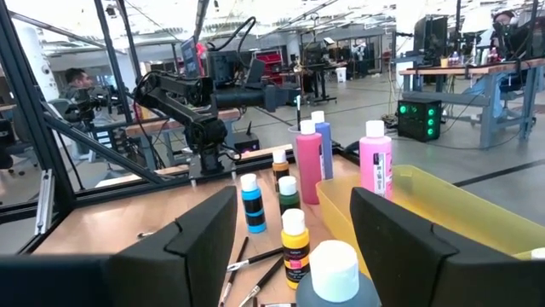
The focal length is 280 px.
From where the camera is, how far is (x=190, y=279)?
0.061 meters

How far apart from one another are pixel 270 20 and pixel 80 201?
4991mm

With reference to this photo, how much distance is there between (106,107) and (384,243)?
2.365m

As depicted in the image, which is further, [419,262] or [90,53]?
[90,53]

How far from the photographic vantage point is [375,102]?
4.974m

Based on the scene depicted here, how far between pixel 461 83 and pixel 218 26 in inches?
152.83

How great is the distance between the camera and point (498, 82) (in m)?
2.885

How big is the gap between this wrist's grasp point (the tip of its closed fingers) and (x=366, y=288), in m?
0.094

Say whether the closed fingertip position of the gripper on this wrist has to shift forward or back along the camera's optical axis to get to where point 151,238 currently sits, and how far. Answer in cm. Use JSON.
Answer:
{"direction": "back", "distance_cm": 4.3}

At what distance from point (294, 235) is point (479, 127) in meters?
4.237

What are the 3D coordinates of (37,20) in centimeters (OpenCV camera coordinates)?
(-346.6, -194.1, 406.9)

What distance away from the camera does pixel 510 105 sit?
315.1 centimetres

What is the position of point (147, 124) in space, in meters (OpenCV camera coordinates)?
(-0.839, -0.186, 1.875)

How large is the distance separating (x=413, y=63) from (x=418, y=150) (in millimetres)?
1264

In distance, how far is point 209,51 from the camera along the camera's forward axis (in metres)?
0.611

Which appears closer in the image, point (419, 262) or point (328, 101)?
point (419, 262)

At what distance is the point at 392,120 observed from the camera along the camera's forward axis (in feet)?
13.179

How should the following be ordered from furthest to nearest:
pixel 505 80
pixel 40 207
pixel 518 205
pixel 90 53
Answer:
1. pixel 90 53
2. pixel 505 80
3. pixel 518 205
4. pixel 40 207

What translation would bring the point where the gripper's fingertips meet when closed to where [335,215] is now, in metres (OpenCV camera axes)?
(0.084, 0.075, 0.296)

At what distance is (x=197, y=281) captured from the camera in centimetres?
6.6

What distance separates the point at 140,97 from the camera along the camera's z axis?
79.7cm

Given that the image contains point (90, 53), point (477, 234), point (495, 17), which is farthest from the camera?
point (90, 53)

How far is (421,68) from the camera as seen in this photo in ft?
11.156

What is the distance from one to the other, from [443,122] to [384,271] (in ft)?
13.819

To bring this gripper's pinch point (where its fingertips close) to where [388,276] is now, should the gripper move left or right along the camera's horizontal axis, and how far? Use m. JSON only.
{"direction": "right", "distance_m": 0.023}

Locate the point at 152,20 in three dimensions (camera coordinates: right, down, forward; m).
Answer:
(-1.969, -2.154, 4.542)

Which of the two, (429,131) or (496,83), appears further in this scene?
(429,131)
